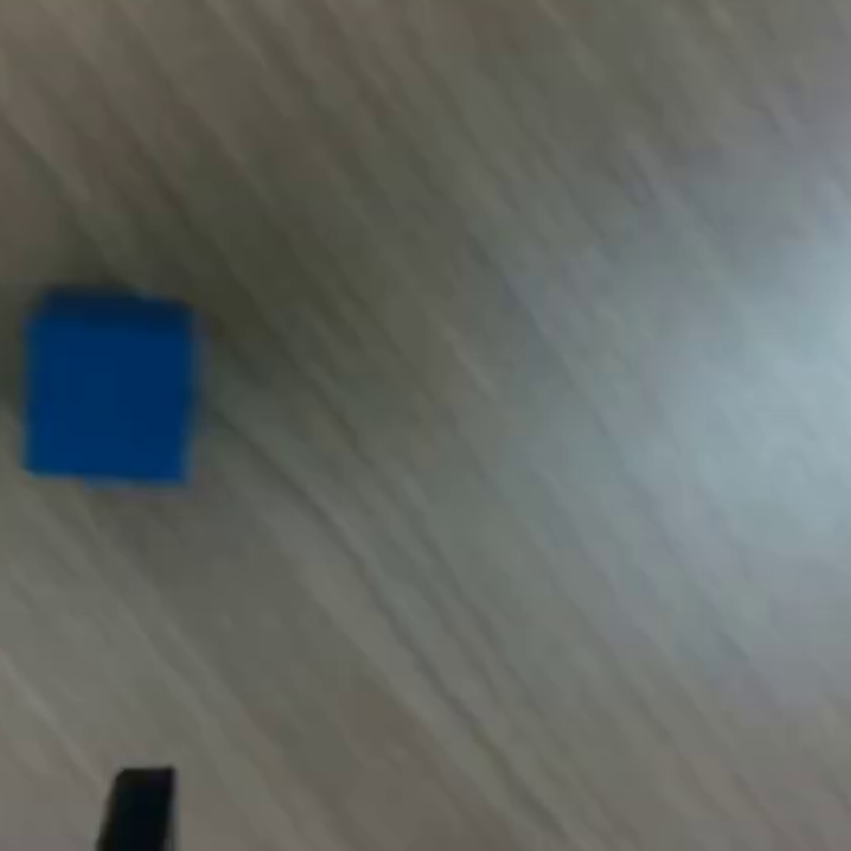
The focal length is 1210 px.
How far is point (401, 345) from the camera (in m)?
0.218
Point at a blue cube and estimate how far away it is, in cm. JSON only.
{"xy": [108, 353], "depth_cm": 18.8}
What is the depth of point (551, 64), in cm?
20.9
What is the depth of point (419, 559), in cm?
22.9
